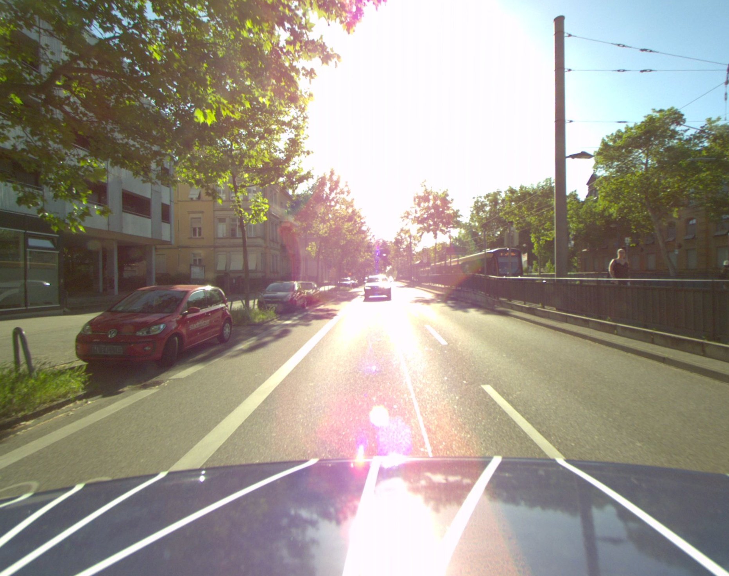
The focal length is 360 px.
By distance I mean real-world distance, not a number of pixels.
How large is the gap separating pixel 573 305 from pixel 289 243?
49123 mm

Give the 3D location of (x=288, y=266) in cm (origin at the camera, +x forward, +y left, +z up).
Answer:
(5438, 1145, 333)

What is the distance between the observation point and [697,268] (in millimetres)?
43568

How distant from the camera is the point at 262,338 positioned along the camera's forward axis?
1053 centimetres

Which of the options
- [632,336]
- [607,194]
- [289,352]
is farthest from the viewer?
[607,194]

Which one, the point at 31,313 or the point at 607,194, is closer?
the point at 31,313

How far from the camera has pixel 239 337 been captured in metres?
10.9

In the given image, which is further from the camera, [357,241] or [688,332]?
[357,241]

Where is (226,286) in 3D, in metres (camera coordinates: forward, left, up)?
(34.13, 12.90, 0.18)

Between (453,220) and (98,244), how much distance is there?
3002 centimetres

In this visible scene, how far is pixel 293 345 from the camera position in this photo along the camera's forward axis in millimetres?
9370

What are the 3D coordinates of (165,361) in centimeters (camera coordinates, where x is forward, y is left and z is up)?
(665, 359, -133)

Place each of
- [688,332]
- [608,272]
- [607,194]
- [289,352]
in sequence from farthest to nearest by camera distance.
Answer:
1. [607,194]
2. [608,272]
3. [289,352]
4. [688,332]

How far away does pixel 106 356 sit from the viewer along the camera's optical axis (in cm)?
628

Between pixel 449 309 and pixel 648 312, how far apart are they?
10.0 m

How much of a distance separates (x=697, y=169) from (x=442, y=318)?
2976cm

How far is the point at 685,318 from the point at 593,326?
94.9 inches

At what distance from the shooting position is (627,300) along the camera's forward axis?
7.07 metres

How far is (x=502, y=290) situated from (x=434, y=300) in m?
7.22

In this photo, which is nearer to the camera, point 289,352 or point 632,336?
point 632,336

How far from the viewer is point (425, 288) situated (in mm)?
37068

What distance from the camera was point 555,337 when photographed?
8.58 meters

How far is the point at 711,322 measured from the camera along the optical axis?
5.23 m
